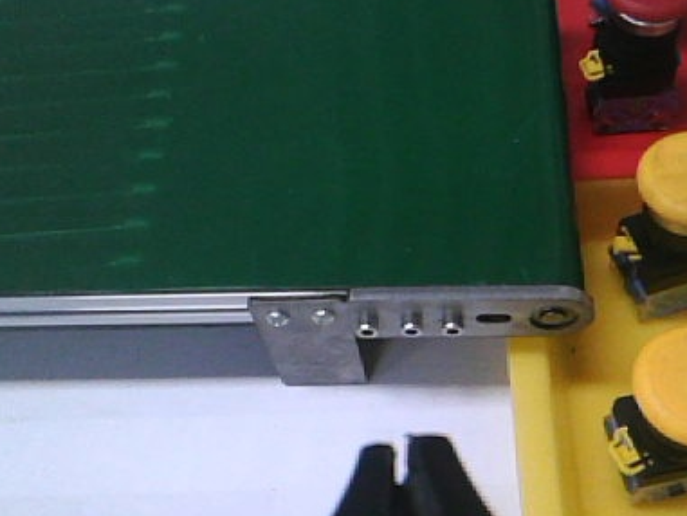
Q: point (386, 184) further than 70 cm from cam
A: no
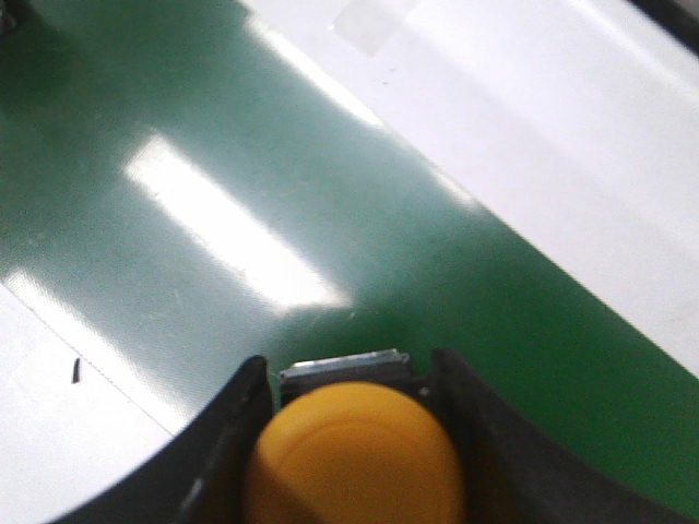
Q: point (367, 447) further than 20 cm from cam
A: no
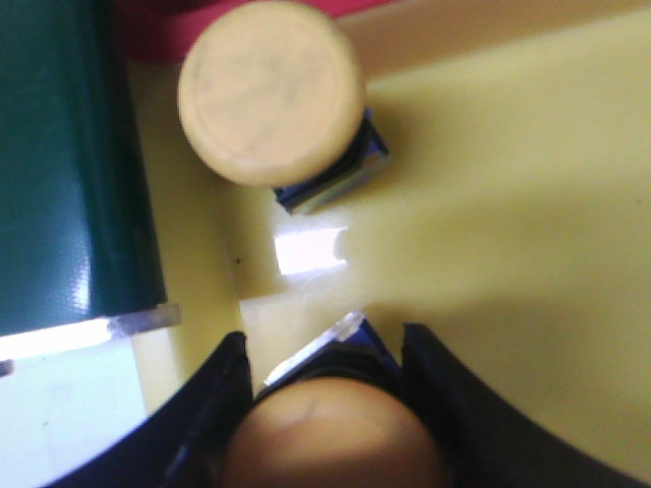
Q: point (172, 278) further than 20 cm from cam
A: no
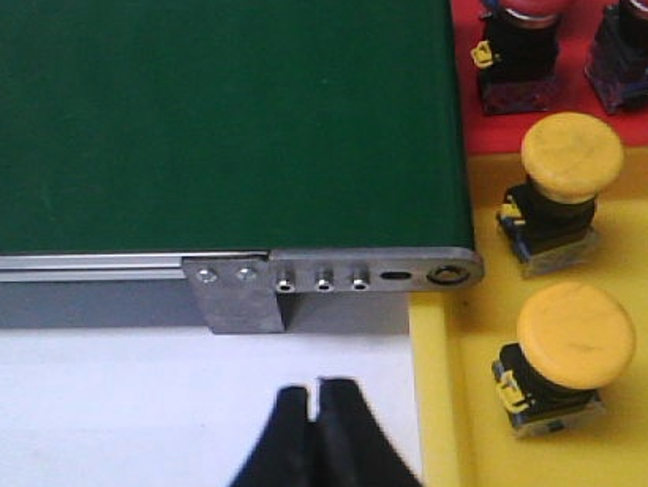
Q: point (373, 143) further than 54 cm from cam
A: no
